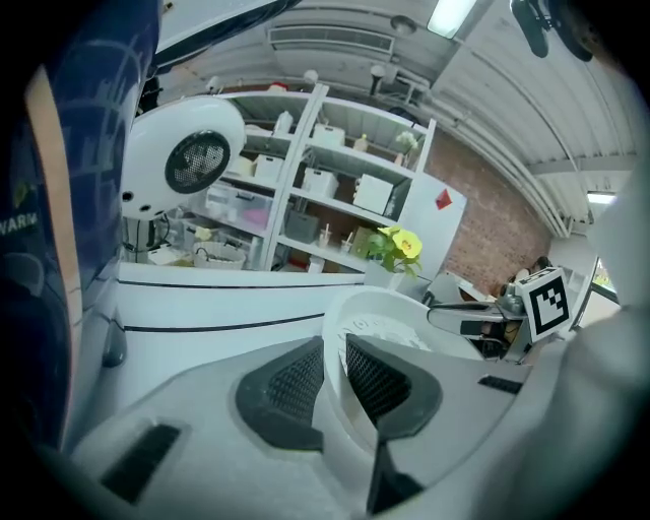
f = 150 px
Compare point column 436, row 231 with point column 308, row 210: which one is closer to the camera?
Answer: point column 436, row 231
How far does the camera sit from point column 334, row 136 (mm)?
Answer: 1020
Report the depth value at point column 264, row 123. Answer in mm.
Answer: 1481
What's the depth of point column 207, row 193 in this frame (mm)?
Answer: 1112
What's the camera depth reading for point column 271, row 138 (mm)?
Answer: 1057
